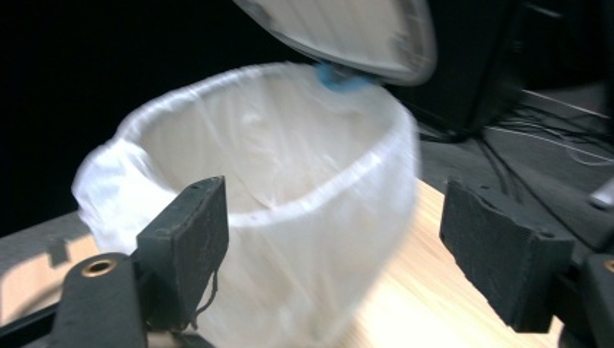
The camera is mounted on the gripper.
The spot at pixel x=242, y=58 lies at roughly one hundred thirty-one centimetres from the camera.
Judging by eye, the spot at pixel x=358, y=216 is twenty-one centimetres from the camera.
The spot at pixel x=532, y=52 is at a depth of one hundred fifty-seven centimetres.
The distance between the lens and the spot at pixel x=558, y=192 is one hundred forty-four centimetres.
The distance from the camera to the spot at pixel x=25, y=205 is one hundred twenty-four centimetres.
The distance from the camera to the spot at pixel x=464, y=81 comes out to one hundred fifty-three centimetres.
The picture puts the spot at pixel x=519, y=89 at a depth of one hundred seventy-nine centimetres.
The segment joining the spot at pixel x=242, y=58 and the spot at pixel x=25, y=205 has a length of one hundred four centimetres.
